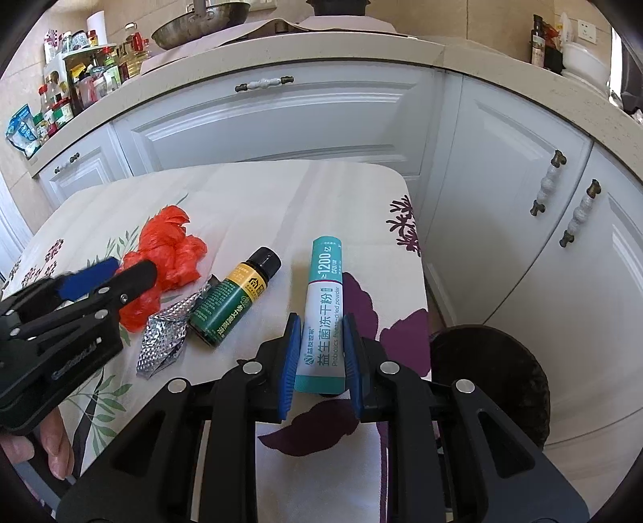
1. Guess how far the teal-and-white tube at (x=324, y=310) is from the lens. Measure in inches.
Depth: 4.8in.
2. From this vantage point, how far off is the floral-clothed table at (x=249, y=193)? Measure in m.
Approximately 0.239m.
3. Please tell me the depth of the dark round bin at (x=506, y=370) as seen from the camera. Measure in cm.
I'd estimate 28.5cm.
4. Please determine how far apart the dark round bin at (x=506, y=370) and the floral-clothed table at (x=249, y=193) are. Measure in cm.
I'd say 44.5cm.
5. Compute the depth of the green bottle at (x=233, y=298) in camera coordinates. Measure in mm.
It's about 130mm away.
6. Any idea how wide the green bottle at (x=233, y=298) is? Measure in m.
roughly 0.023m
